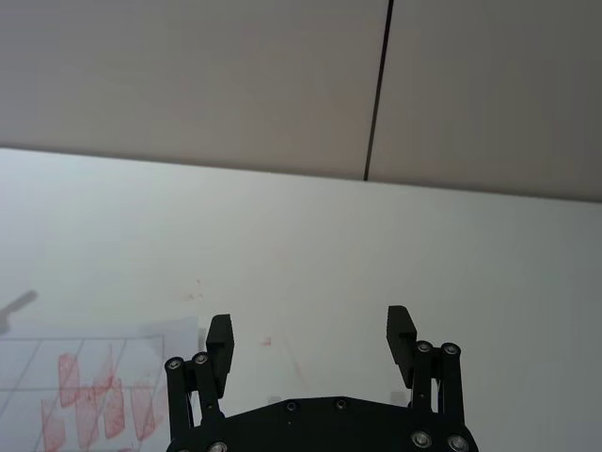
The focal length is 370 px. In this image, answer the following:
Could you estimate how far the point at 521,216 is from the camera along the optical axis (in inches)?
16.19

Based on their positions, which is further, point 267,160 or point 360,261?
point 267,160

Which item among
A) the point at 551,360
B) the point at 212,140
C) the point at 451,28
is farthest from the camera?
the point at 212,140

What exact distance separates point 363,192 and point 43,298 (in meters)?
0.329

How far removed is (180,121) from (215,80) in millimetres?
71

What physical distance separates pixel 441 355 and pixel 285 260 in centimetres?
22.0

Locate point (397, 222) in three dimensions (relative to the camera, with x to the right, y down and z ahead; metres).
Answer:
(0.101, -0.004, 0.396)

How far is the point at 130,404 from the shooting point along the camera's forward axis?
0.836ft

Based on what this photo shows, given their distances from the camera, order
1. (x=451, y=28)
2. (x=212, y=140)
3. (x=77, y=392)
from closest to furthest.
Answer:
(x=77, y=392) < (x=451, y=28) < (x=212, y=140)

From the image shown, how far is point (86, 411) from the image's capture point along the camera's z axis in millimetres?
251

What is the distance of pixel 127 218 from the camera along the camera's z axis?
14.75 inches

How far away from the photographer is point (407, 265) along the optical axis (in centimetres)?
35.5

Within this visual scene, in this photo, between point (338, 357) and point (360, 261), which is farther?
point (360, 261)

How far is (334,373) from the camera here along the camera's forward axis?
278mm

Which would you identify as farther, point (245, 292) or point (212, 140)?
point (212, 140)

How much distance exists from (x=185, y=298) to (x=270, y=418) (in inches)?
9.06

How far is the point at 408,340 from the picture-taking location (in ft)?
0.506

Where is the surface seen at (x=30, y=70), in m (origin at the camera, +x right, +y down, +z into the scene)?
(-0.321, -0.184, 0.432)

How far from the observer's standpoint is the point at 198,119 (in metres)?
0.440

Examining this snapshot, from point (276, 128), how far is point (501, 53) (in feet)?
0.804

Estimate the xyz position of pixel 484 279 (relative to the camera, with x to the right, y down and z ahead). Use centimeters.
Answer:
(17.0, 5.0, 34.4)

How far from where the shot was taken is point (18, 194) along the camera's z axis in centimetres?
38.9

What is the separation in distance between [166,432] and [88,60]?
39.8cm
